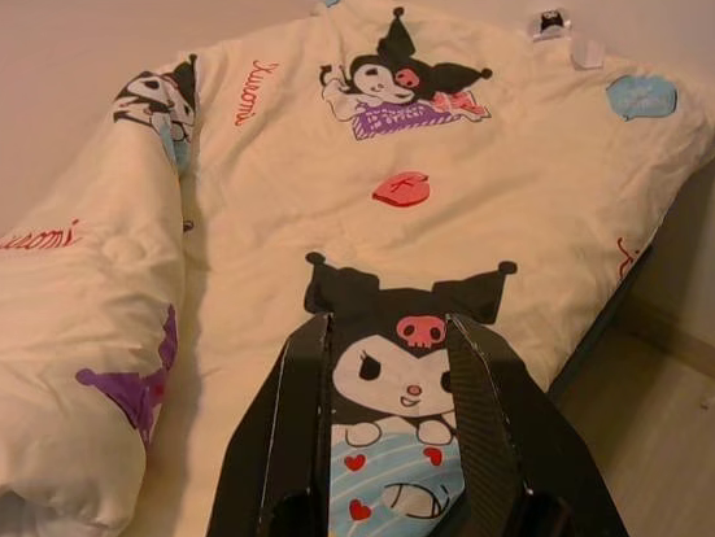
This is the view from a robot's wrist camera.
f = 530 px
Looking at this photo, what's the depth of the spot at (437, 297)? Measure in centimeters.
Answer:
Roughly 48.4 centimeters
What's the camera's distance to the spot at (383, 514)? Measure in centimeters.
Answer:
Roughly 34.7 centimeters
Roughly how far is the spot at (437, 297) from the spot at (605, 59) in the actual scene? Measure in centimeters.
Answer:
Roughly 48.5 centimeters
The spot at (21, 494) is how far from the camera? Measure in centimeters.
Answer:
Roughly 28.1 centimeters
